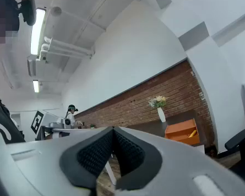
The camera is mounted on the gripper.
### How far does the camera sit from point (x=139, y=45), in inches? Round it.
34 inches

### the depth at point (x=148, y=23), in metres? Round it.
0.74 metres

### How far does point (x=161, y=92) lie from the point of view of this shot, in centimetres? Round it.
85 centimetres

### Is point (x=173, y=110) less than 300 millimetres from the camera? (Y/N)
N

